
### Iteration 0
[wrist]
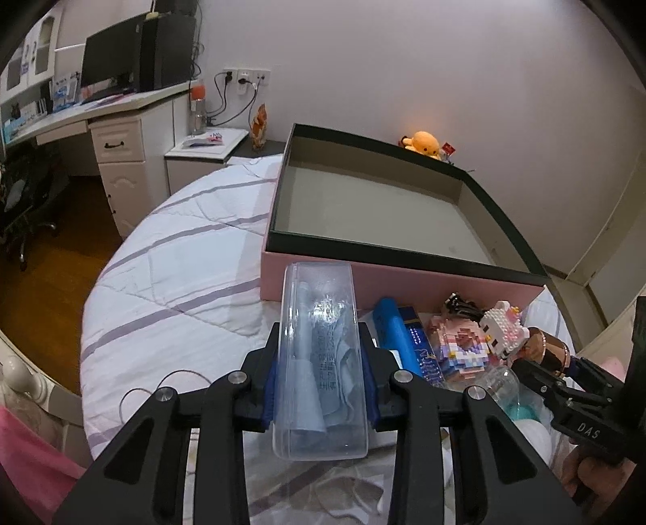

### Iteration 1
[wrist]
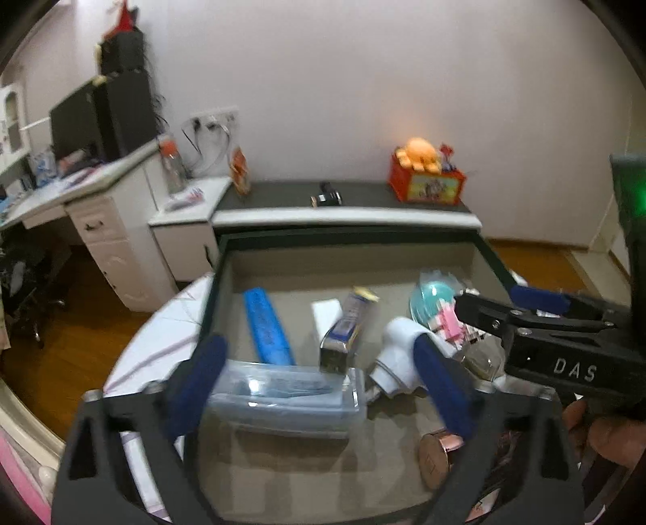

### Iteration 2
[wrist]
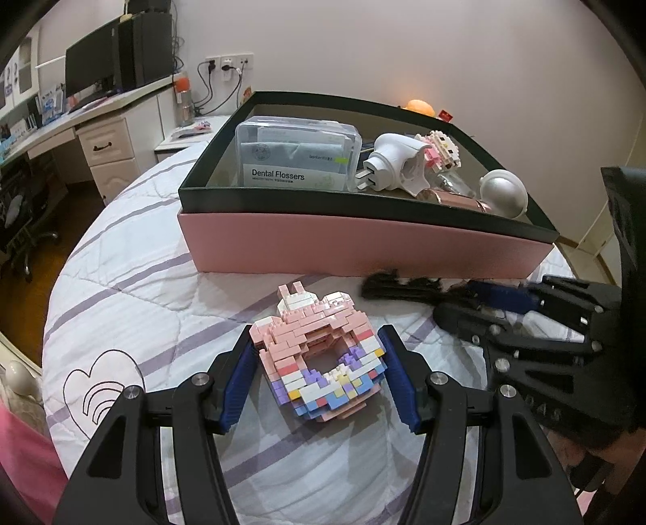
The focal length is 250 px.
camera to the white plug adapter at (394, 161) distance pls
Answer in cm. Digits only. 19.1
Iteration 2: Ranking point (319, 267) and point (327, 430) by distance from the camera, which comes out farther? point (319, 267)
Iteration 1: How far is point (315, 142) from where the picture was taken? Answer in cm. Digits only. 107.6
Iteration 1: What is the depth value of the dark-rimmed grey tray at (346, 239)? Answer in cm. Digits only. 24.3
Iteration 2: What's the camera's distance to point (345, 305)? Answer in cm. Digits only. 11.0
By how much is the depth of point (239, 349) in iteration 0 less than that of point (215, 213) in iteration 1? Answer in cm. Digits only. 82.6
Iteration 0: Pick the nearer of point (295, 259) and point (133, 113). point (295, 259)
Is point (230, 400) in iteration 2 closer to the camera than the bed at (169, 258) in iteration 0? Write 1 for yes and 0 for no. 1
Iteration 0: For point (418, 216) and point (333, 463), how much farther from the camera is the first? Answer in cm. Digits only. 19.1
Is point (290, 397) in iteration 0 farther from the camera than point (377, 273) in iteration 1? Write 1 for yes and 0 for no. 0
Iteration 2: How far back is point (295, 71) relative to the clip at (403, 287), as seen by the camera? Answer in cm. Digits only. 79.0
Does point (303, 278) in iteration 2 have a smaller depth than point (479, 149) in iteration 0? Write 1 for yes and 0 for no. 1
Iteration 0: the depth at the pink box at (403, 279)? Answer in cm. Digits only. 16.0
